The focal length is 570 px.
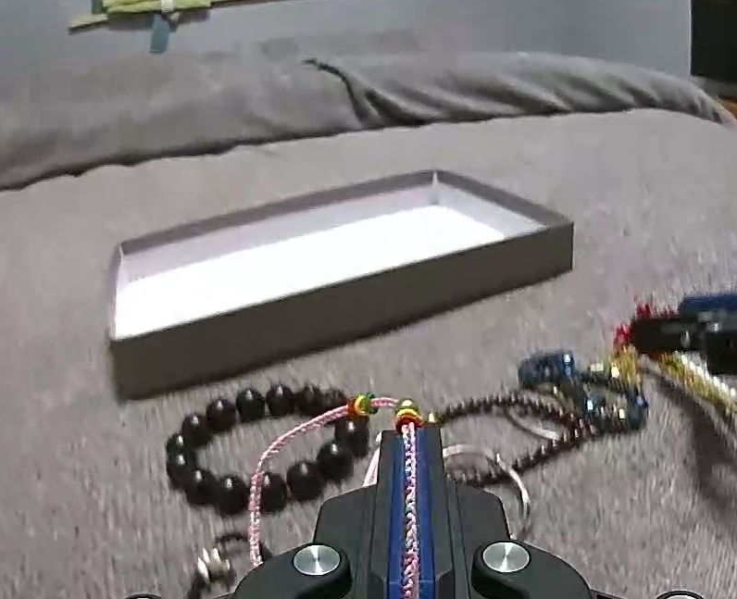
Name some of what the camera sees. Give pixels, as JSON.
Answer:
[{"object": "pink braided cord bracelet", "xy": [284, 455]}, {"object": "grey box", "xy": [340, 275]}]

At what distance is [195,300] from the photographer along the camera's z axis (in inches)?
15.43

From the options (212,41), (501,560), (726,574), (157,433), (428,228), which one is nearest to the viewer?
(501,560)

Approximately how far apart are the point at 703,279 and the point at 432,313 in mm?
186

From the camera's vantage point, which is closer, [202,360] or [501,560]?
[501,560]

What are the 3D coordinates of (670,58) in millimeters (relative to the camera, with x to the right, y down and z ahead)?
(1182, -969, 1892)

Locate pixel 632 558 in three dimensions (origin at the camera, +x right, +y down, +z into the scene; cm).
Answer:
(9.5, 9.5, 17.6)

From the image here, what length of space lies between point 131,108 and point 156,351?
74.6 cm

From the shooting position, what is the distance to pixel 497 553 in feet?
0.253

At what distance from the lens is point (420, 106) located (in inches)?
35.51

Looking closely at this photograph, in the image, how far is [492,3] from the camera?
2426mm

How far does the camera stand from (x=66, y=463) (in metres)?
0.229

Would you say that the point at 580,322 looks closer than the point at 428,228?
Yes

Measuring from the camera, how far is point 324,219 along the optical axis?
1.604ft

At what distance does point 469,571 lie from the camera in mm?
77

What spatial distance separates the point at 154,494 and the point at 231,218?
0.289 metres

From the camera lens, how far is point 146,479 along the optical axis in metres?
0.220

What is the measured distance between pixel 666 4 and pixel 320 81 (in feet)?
5.783
